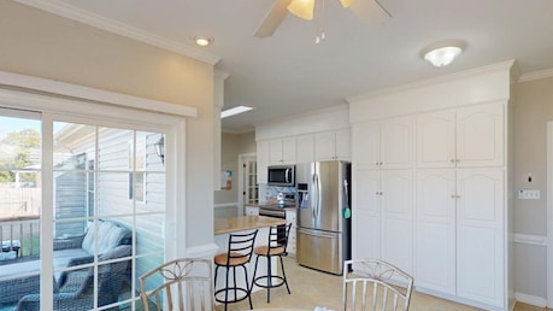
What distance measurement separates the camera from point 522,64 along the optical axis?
2.90 m

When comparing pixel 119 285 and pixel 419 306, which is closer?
pixel 119 285

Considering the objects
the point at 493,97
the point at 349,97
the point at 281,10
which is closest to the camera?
the point at 281,10

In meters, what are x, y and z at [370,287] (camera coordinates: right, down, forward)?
(1.18, 1.64, 3.48)

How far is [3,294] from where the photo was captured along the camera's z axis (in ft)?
6.18

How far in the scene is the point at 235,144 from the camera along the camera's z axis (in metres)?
7.18

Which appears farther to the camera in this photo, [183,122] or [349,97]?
[349,97]

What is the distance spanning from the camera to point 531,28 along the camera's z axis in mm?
2232

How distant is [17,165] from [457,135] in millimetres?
3885

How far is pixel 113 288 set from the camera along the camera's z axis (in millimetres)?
2265

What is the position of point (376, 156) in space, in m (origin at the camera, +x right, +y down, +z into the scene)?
(1.35, 0.02, 3.87)

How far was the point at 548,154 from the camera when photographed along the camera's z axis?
3.03 meters

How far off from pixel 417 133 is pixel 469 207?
102 centimetres

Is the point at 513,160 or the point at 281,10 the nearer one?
the point at 281,10

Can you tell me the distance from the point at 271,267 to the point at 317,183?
4.81ft

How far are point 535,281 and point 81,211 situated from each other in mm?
4467

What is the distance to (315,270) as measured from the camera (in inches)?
173

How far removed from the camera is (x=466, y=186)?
10.1 ft

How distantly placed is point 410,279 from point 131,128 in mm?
2263

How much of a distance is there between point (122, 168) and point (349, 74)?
244 cm

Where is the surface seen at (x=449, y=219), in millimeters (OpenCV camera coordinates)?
(1980, 736, 3185)

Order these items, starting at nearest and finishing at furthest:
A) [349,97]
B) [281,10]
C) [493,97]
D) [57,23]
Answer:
[281,10] → [57,23] → [493,97] → [349,97]

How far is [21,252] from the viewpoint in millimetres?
1963
